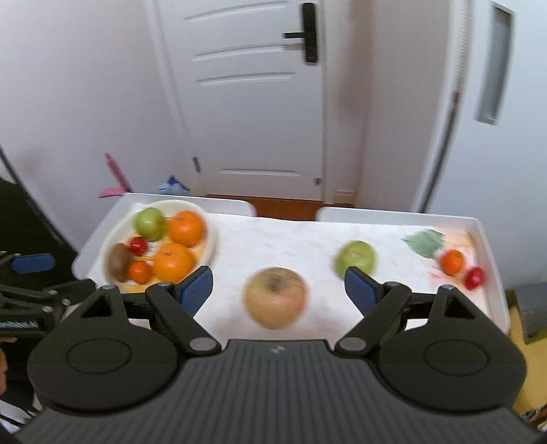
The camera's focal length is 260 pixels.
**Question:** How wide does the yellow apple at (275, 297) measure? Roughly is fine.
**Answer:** ~7 centimeters

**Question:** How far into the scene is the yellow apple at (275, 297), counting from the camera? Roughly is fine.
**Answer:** ~25 centimeters

